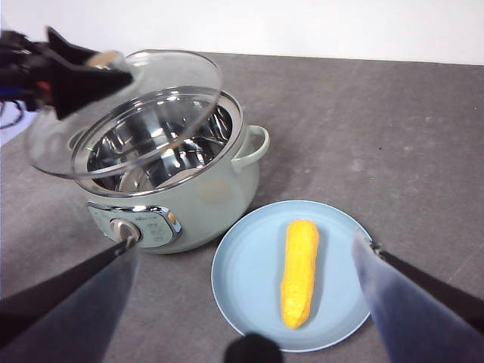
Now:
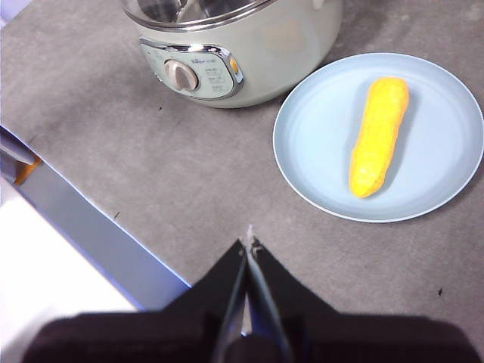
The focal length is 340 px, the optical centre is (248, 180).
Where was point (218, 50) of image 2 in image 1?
[158, 209]
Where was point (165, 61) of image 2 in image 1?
[111, 220]
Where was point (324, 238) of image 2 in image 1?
out of view
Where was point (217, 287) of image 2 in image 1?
on the gripper
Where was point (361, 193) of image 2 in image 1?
[292, 324]
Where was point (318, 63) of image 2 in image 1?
[244, 210]
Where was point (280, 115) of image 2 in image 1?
[217, 255]
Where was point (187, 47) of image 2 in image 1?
[131, 208]
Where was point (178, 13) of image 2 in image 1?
[121, 176]
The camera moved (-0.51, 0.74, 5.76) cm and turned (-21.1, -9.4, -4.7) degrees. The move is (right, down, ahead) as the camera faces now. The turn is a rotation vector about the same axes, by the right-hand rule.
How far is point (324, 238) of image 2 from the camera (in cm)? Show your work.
Match in image 1: out of view, so can't triangulate
Depth ≈ 33.2 cm
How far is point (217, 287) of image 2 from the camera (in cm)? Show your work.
Match in image 1: it moves with the camera, so can't triangulate
Depth ≈ 9.0 cm
